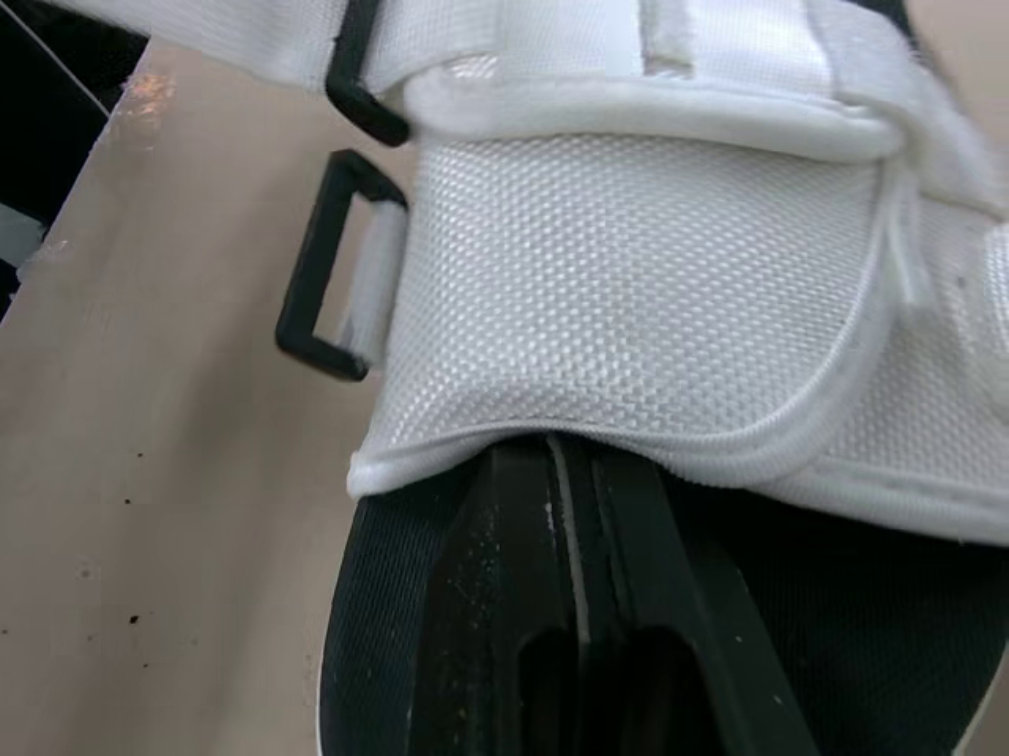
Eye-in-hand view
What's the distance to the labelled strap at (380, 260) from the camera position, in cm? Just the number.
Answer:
8.9
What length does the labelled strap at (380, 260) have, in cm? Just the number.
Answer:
2.3
